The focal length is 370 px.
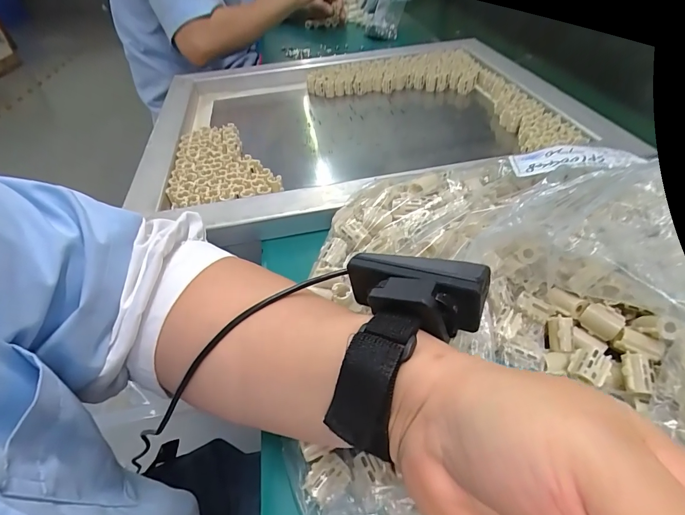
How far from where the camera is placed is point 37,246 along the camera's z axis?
0.187 metres

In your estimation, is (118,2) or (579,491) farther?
(118,2)

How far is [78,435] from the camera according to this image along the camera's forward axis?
0.196 meters

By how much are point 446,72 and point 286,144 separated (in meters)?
0.264

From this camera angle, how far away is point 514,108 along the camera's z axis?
44.7cm

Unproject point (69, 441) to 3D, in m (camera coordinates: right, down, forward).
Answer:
(-0.138, 0.093, 0.187)

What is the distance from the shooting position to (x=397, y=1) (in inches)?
28.24

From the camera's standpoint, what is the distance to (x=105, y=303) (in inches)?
8.22

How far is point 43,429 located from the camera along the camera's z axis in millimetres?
172

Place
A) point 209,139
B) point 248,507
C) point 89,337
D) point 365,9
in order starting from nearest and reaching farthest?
point 89,337 → point 248,507 → point 209,139 → point 365,9

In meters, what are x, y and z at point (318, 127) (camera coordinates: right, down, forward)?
(-0.032, -0.176, 0.504)

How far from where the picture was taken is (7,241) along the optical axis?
0.177 meters

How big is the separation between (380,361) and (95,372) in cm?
16.7

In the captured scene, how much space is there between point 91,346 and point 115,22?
80.6cm

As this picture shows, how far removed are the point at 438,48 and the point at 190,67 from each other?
1.478 ft

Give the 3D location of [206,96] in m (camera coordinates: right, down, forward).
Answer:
(-0.225, -0.266, 0.615)

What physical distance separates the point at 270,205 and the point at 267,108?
1.027 ft

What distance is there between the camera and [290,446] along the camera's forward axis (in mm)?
207

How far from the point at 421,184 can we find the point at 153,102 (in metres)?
0.744

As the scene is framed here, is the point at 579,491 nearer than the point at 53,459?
Yes

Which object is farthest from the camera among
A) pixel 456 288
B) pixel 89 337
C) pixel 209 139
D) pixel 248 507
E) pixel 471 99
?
pixel 471 99

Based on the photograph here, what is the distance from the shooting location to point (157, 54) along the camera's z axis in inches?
29.31
